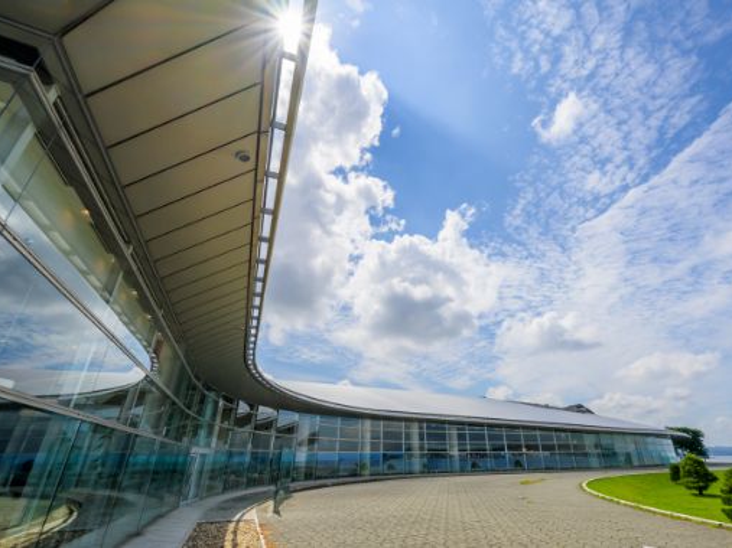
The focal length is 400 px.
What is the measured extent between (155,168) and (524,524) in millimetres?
13067

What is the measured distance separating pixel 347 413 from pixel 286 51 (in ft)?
102

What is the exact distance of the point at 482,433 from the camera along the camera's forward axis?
1431 inches

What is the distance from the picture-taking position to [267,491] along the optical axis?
82.7ft

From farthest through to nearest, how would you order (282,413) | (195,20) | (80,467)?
(282,413)
(80,467)
(195,20)

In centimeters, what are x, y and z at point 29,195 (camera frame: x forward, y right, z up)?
(469, -359, 85)

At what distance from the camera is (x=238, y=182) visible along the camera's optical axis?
6.37m

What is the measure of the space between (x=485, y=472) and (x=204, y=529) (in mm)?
29463

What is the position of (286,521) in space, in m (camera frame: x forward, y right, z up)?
(13.23, -2.49, -8.03)

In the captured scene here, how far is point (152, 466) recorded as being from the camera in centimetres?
1146

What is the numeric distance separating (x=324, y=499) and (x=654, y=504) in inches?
561

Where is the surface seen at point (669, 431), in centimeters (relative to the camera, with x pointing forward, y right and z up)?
(4871, 3988, -2077)

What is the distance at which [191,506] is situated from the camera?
1689cm

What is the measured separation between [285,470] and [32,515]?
26.0 metres

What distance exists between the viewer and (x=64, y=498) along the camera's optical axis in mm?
6494

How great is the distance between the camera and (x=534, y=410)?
47027 millimetres

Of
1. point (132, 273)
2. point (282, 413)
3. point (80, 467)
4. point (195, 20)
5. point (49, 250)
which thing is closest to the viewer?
point (195, 20)

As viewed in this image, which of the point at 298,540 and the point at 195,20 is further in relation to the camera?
the point at 298,540

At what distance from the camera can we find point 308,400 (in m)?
27.9

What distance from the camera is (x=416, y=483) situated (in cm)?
2632

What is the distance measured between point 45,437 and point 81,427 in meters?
1.09

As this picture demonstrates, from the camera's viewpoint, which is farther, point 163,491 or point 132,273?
point 163,491

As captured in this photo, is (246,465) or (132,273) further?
(246,465)
